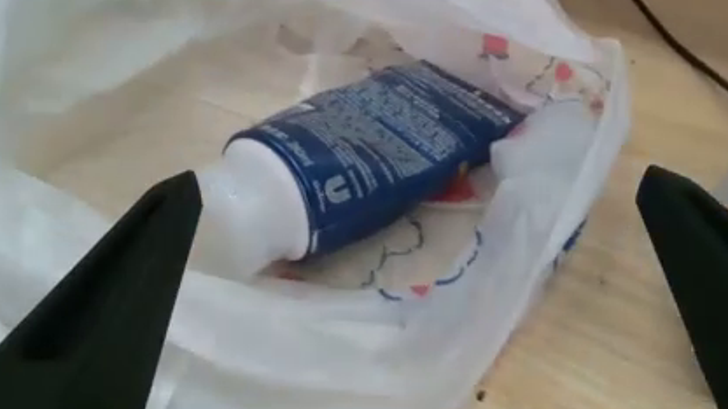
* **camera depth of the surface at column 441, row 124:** 278 millimeters
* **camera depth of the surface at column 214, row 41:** 350 millimeters
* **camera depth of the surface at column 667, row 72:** 388 millimeters
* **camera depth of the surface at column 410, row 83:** 303 millimeters
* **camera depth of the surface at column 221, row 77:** 345 millimeters
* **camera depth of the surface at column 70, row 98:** 266 millimeters
